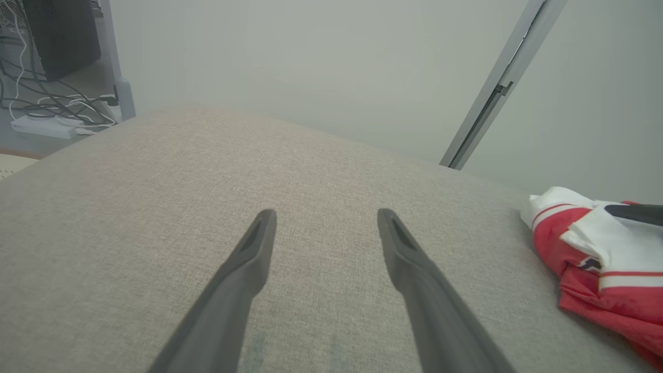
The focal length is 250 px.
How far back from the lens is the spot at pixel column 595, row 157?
25.3 in

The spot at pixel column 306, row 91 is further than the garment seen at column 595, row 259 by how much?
17.3 in

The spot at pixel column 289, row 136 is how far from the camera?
14.7 in

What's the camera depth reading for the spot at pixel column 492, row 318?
7.6 in

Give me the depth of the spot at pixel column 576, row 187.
27.4 in

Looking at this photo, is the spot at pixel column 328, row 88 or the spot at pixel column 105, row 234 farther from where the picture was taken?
the spot at pixel column 328, row 88

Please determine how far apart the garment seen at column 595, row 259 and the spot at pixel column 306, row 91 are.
24.4 in

